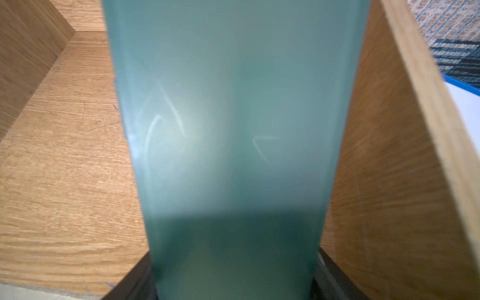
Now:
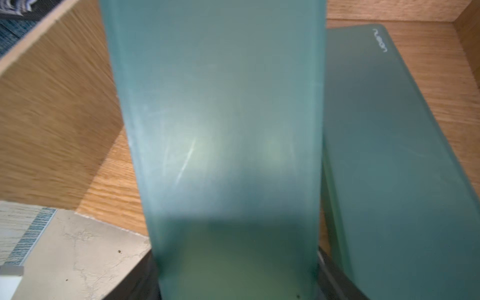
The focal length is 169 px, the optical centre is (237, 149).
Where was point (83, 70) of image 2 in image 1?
out of view
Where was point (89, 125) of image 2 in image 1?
out of view
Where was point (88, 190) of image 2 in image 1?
out of view
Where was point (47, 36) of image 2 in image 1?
out of view
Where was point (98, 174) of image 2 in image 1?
out of view
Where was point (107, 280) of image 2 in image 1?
out of view
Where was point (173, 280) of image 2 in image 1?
moved
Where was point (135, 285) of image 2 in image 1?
on the gripper
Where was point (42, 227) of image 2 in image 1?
out of view
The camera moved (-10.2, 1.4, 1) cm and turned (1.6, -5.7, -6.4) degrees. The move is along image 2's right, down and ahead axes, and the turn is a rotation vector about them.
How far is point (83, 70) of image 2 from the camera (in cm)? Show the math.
Match in image 1: out of view, so can't triangulate
Depth by eye ~ 12.6 cm
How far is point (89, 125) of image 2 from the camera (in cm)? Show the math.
Match in image 1: out of view, so can't triangulate
Depth by eye ~ 13.6 cm
